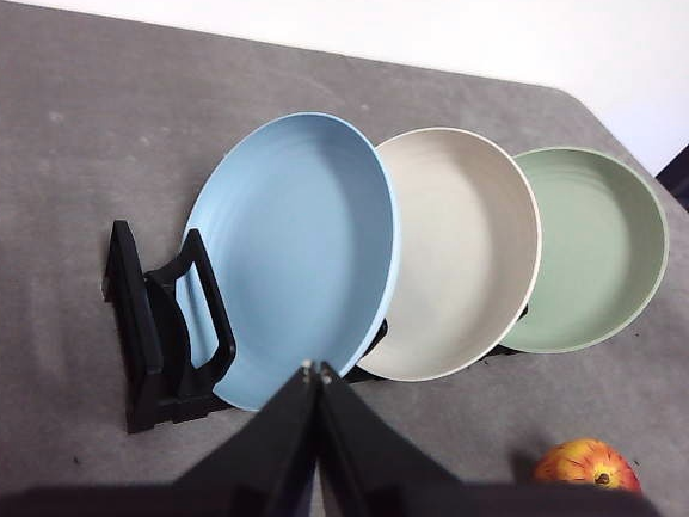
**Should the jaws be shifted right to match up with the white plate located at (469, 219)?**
Yes.

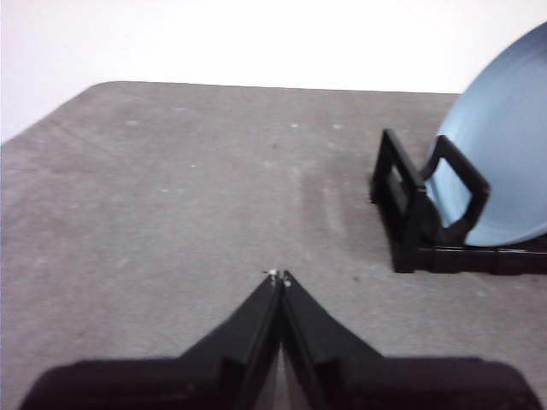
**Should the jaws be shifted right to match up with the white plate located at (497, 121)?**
Yes.

